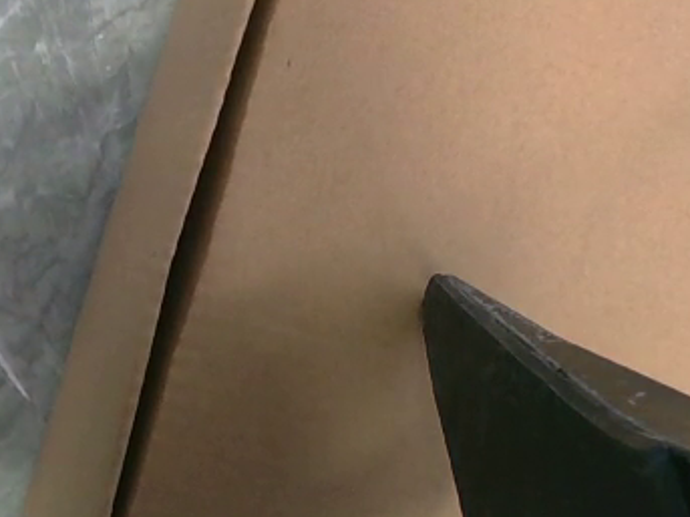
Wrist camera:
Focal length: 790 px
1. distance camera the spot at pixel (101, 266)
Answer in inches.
7.2 inches.
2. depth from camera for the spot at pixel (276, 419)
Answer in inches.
6.0 inches.
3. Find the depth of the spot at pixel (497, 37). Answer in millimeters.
164 millimeters.
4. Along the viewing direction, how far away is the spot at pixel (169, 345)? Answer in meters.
0.141 meters.
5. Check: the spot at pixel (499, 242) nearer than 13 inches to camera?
Yes.
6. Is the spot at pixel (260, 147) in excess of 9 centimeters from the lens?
Yes.
